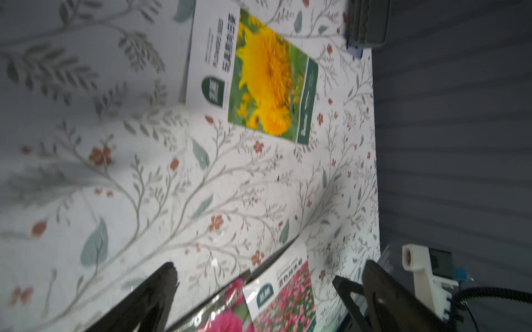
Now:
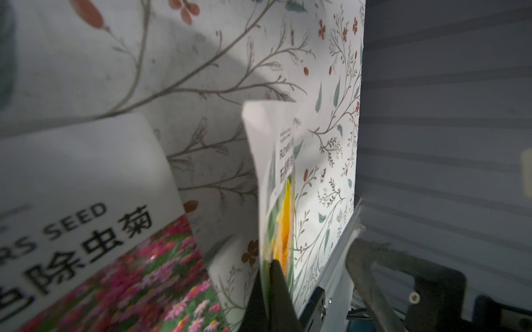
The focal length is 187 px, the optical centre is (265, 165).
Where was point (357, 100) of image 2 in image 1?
[374, 187]
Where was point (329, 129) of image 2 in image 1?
[356, 212]
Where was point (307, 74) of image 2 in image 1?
[343, 196]
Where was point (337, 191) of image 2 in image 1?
[364, 243]
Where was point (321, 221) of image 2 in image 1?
[354, 262]
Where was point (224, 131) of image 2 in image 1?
[315, 231]
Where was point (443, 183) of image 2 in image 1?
[444, 240]
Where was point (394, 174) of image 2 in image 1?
[410, 230]
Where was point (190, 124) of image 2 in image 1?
[308, 233]
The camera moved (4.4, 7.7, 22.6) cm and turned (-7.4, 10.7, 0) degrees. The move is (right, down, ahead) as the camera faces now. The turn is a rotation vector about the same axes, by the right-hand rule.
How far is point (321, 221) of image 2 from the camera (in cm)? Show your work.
In image 1: (354, 262)
Lens distortion: small, but non-square pixels can throw off triangulation
Depth by eye ≈ 23.1 cm
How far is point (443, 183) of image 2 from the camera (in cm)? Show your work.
In image 1: (444, 240)
Lens distortion: small
With the camera's turn undone = (444, 240) rotated by (7.4, -10.7, 0) degrees = (382, 205)
Parallax in x = 382 - 443 = -61 px
Pixels from centre = 382 - 265 = 117 px
Depth = (focal length × move right - pixels from centre × move ahead) / parallax = (187 × 4.4 - 117 × 22.6) / (-61) = (822.8 - 2644.2) / (-61) = -1821.4 / (-61) = 29.9 cm
